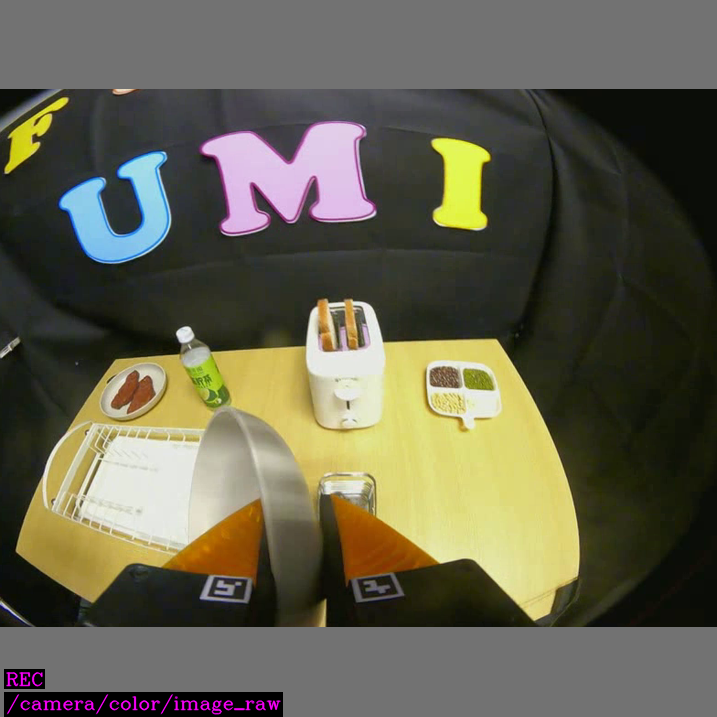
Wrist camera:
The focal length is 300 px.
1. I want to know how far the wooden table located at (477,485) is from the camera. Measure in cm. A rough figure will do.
41
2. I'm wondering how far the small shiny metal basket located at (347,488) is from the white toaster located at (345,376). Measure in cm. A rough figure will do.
18
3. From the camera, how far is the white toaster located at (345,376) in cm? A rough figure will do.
42
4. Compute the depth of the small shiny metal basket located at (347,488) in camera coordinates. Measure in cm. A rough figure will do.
37
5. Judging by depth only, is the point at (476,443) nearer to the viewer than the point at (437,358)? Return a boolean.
True
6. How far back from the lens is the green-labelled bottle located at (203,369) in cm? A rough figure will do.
47
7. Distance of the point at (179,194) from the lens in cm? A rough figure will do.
46
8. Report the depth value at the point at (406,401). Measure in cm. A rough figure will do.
56
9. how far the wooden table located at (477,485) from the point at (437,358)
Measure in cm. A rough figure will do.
34
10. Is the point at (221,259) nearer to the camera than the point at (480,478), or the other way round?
point at (480,478)
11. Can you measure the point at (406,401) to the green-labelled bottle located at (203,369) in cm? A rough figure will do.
38
